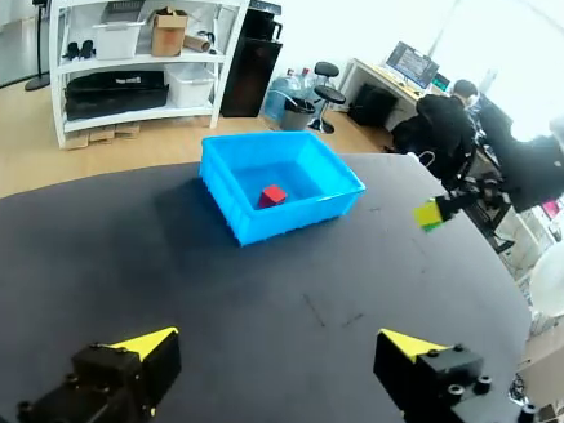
For point (282, 88) versus point (260, 351), the deeper object is point (282, 88).
The range from the camera to point (260, 329) is 29 centimeters.
In this image, the depth of point (301, 204) is roughly 36 centimeters.
Out of point (430, 339) and point (412, 93), the one further from the camera is point (412, 93).
The distance separating point (430, 339) and point (232, 319) is roughly 31 centimeters.
